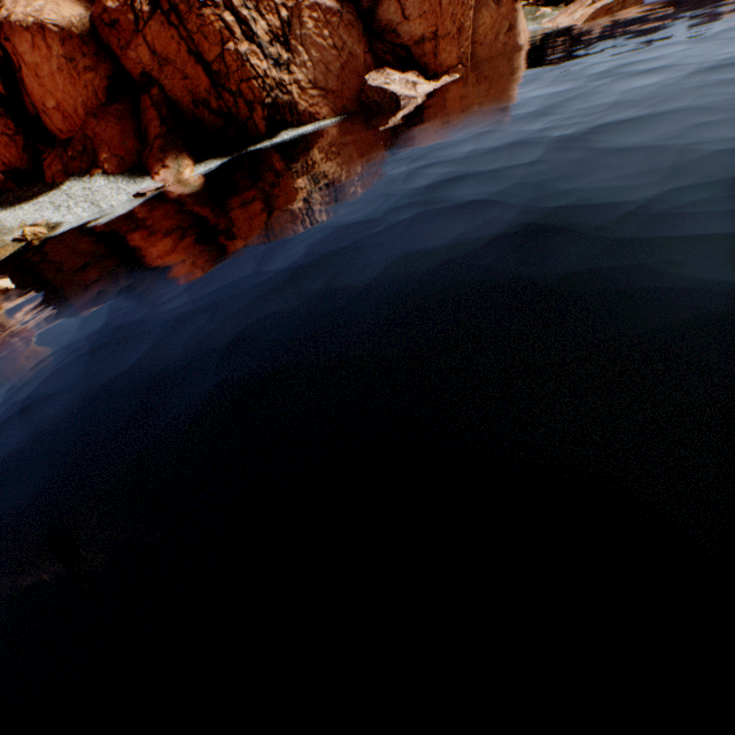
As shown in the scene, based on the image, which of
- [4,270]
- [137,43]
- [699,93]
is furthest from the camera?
[137,43]

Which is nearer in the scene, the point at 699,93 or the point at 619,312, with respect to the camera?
the point at 619,312

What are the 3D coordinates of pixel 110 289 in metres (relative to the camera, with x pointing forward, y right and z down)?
(18.17, -12.69, -3.83)

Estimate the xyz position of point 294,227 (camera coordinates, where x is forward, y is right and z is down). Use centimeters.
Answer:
(1828, -363, -694)

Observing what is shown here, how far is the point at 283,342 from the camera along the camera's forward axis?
37.0 feet

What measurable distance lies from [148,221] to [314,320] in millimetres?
22398

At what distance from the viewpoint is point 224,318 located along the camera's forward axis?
43.6 ft

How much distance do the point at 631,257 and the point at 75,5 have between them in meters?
54.7

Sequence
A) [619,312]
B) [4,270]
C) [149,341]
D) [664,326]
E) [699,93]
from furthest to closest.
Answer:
[4,270] → [699,93] → [149,341] → [619,312] → [664,326]

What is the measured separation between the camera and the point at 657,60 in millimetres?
24578

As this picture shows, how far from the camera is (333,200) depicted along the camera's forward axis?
19953 mm

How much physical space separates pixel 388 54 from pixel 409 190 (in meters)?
32.8

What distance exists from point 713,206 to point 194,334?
17002 millimetres

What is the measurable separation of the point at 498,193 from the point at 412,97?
2826cm

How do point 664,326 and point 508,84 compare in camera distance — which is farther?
point 508,84

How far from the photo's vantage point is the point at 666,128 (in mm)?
16109

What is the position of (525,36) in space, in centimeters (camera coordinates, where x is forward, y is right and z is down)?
(4722, 2029, -4257)

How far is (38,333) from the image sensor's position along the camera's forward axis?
16391 mm

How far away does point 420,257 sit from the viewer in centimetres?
1304

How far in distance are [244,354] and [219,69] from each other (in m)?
38.6

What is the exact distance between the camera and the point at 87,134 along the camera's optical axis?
37.2 meters

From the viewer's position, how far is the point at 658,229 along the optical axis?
10.9 meters

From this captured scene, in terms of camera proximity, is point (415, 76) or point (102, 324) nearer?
point (102, 324)
